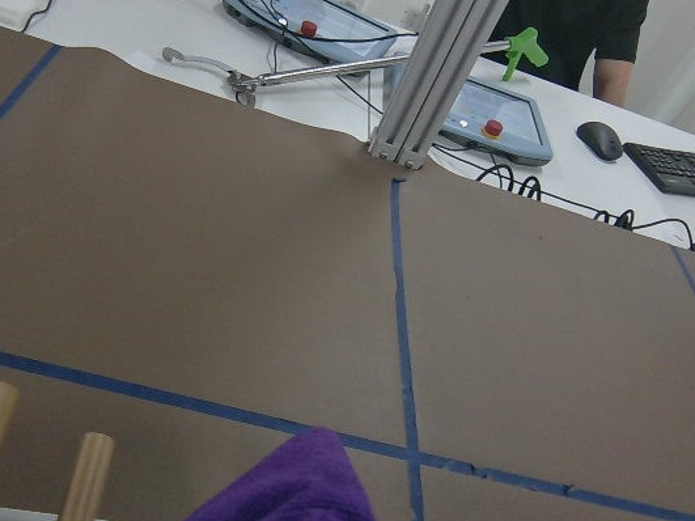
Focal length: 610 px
Depth of point [590, 204] from the viewer, in cm? Roughly is fine. around 105 cm
Give the depth of point [20, 50] relative to the camera. Answer in cm. Roughly is fine. around 63 cm
what is distance of point [47, 467] to the camera
Answer in cm. Roughly is fine. around 36 cm
Depth of point [299, 194] from the viewer, in cm? Roughly is fine. around 62 cm
What's the depth to point [318, 422], in cm? Roughly is fine. around 44 cm
